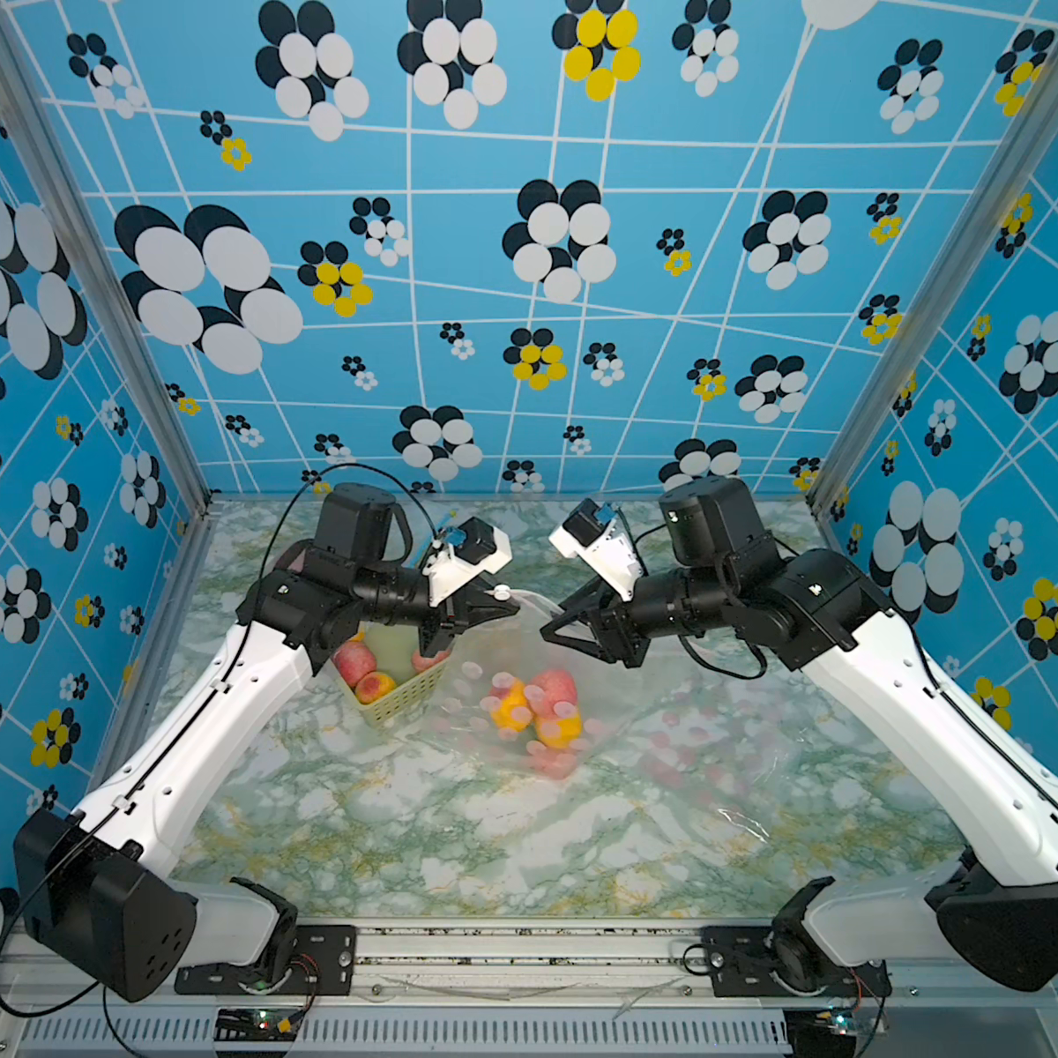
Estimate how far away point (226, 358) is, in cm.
104.0
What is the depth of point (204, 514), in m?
1.243
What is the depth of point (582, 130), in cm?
81.1
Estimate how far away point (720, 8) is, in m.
0.716
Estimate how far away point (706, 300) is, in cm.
97.5
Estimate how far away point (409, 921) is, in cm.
78.6
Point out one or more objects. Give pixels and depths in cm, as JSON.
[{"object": "pale green plastic basket", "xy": [395, 648], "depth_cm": 100.2}, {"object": "aluminium base rail", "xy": [422, 991], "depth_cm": 73.9}, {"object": "pink peach", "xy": [555, 685], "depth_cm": 77.9}]
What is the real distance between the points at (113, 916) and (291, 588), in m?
0.249
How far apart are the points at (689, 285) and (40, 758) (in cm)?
110.0
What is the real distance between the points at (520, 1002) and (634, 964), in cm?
14.3
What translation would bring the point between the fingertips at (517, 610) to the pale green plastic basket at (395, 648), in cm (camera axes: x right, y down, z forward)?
-16.4, 8.6, 32.4
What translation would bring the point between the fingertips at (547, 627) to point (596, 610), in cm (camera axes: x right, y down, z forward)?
3.4, -2.4, -8.2
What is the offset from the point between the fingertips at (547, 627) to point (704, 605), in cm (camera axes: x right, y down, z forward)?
11.7, -3.1, -11.8
